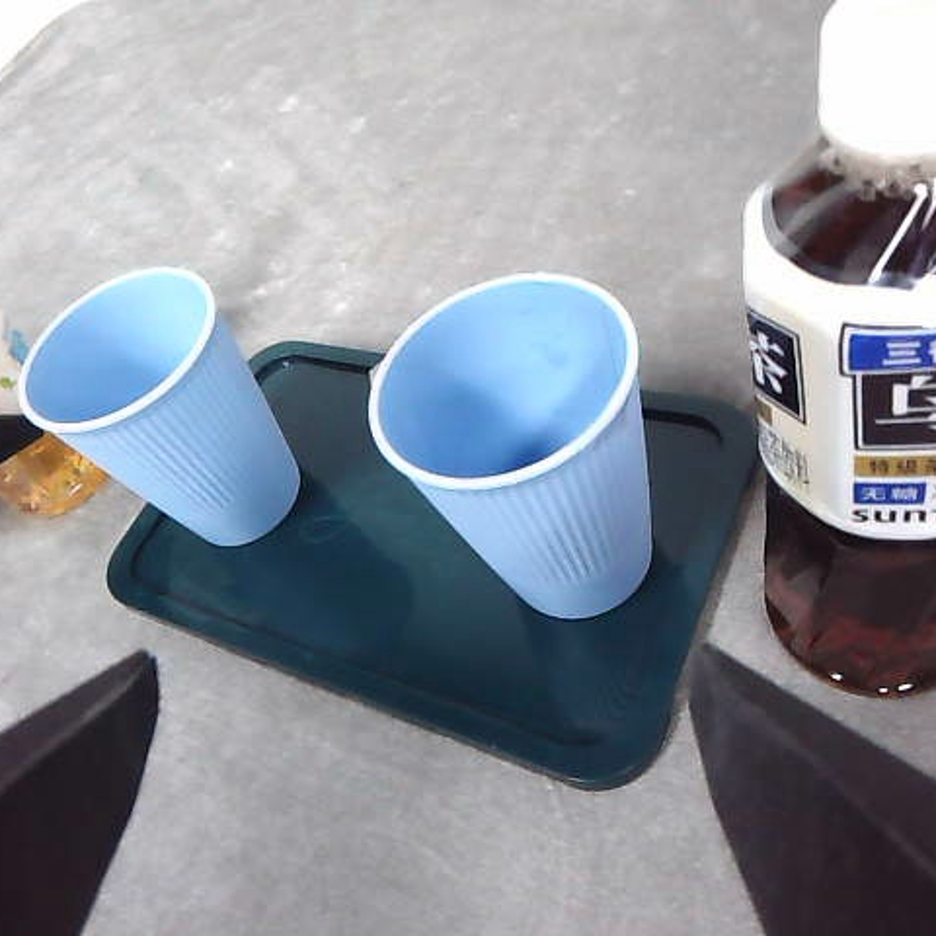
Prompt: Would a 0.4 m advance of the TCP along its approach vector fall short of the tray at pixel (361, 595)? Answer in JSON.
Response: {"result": false}

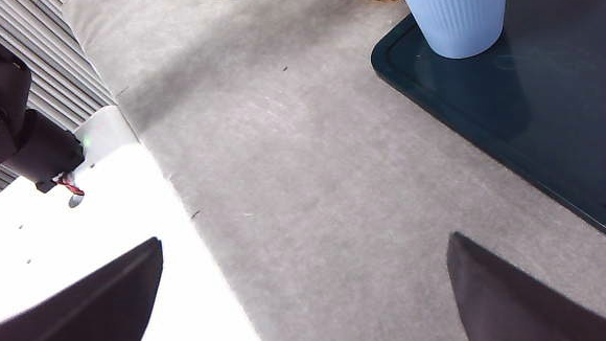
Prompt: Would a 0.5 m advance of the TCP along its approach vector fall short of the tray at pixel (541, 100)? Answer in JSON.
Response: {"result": false}

